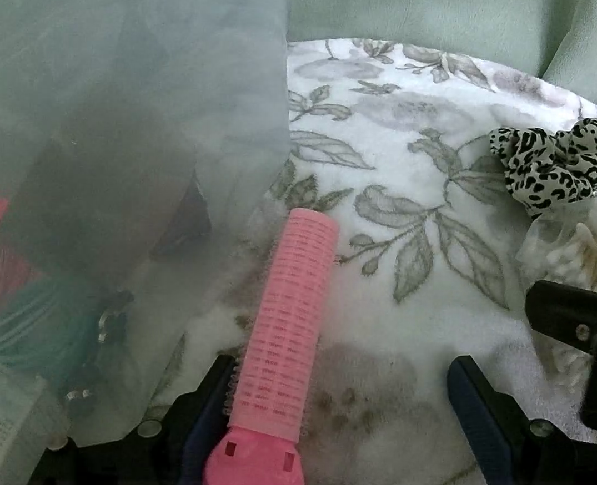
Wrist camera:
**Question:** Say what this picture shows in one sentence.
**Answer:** A gripper's view of a pink hair roller clip on a floral fabric, with a translucent bag on one side and a spotted scrunchie on the other.

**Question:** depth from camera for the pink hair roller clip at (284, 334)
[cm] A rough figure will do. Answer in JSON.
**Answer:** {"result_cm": 10}

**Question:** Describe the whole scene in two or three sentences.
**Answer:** A pink hair roller clip lies on a white fabric printed with grey flowers and leaves, between dark gripper fingers. On the left is a cloudy, see-through bag with pink, teal and dark items showing through it. On the right are a black-and-white spotted scrunchie and a clear bag of what look like cotton swabs.

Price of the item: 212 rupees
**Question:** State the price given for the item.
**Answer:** 212 rupees

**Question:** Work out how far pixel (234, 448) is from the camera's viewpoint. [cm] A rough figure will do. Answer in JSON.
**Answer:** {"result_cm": 8}

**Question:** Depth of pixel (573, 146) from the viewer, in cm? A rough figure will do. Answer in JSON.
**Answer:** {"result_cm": 13}

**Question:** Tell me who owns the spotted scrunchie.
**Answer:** Can't tell from the photo.

